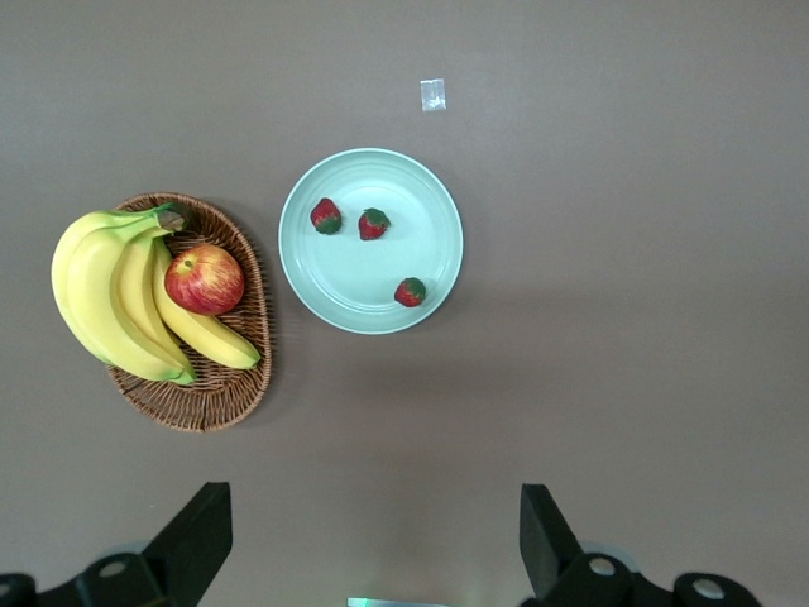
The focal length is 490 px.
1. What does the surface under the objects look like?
It is a plain, smooth grey surface.
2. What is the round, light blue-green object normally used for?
Serving or eating food
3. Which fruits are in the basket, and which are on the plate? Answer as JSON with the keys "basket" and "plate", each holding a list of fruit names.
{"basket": ["bananas", "apple"], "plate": ["strawberries"]}
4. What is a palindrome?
A palindrome is a word or phrase that reads the same forwards and backwards, such as "level".
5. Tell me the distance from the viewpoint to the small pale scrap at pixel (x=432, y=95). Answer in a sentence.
The camera is 50.4 centimetres from the small pale scrap at pixel (x=432, y=95).
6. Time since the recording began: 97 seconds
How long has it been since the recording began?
97 seconds
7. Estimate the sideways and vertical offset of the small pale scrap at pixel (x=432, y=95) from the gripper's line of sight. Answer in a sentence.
3.5 centimetres right and 25.2 centimetres up should do it.
